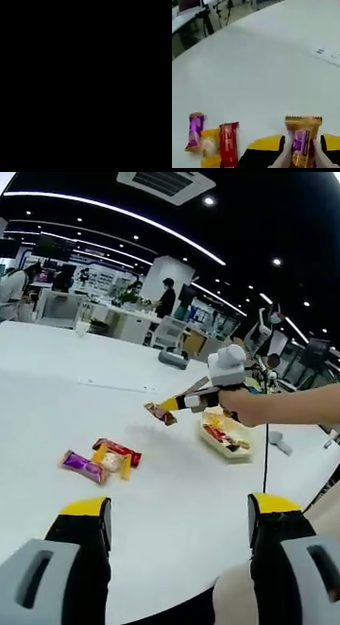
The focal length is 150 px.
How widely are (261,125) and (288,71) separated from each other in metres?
0.136

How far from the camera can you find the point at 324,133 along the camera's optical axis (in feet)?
0.641

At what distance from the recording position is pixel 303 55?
0.343 meters

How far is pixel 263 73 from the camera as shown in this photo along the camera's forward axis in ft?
1.102

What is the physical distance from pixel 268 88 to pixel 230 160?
6.32 inches

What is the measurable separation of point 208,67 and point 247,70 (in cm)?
14.1

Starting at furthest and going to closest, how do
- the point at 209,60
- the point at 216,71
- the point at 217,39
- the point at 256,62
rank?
the point at 217,39
the point at 209,60
the point at 216,71
the point at 256,62

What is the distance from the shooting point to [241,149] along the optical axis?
22.3 centimetres

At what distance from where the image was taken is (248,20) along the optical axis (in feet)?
2.091

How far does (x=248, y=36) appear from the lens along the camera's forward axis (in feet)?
1.648

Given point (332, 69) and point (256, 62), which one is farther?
point (256, 62)

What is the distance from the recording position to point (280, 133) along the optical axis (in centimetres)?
22.2

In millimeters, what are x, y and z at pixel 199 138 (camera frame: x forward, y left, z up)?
(244, 109, -99)

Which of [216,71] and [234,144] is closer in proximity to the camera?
[234,144]

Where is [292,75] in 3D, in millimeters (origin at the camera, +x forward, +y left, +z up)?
(305, -77, 18)

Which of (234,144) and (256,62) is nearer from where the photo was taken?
(234,144)

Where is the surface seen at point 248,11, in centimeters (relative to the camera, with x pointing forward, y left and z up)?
(367.6, 30.0, 194.3)

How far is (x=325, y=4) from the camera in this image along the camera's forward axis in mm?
597

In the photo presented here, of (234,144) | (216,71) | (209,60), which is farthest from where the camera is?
(209,60)

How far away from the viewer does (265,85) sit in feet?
1.005

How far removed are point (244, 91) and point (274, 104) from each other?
0.078 m

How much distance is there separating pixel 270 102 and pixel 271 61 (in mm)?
125

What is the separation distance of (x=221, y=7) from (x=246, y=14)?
1.324 metres
